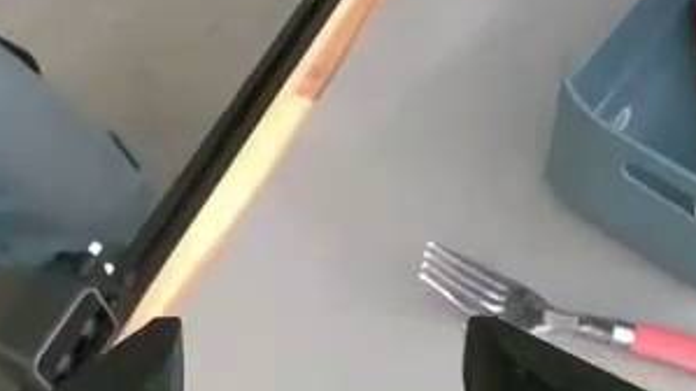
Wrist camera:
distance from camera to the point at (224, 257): 36.6 cm
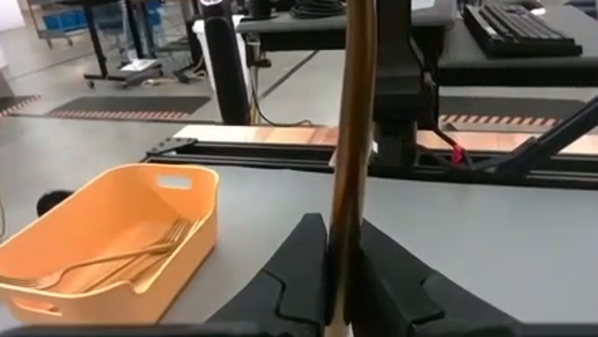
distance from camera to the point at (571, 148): 58.7 cm
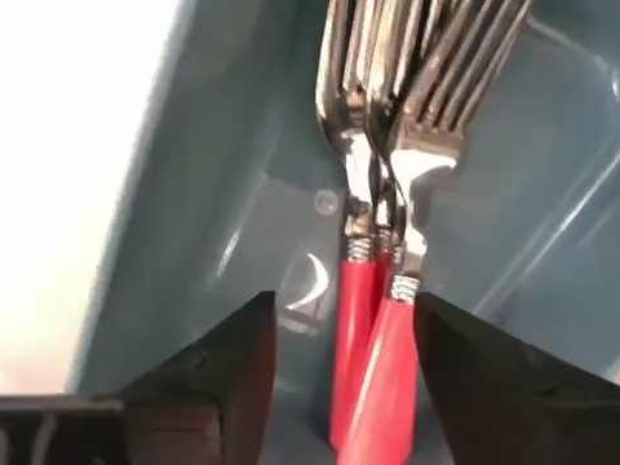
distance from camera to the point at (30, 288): 17.3 cm
